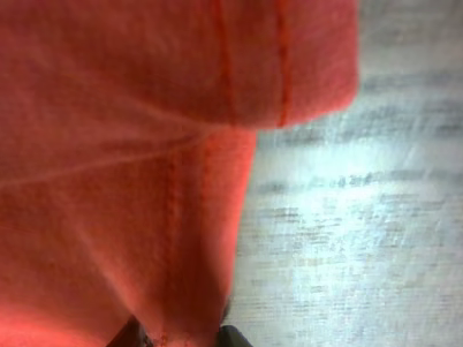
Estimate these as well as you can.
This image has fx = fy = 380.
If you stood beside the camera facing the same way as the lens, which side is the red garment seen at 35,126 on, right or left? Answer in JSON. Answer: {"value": "left"}
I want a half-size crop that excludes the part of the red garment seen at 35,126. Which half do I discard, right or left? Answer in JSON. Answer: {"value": "left"}
